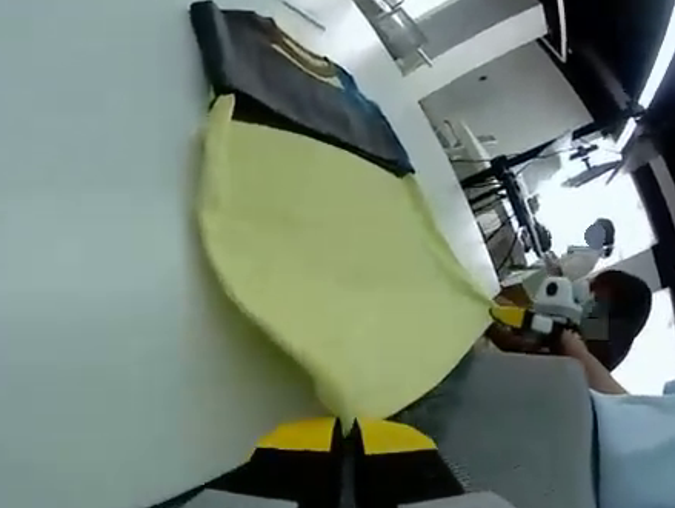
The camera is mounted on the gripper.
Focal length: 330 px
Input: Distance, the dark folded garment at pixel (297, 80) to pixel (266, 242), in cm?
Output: 21.3 cm
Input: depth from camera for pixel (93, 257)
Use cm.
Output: 11.1 cm
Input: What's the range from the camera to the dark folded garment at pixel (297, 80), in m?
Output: 0.308 m
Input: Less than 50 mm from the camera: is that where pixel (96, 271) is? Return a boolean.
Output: False
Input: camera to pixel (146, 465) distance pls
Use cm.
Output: 9.2 cm
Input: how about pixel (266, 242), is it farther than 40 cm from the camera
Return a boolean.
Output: False
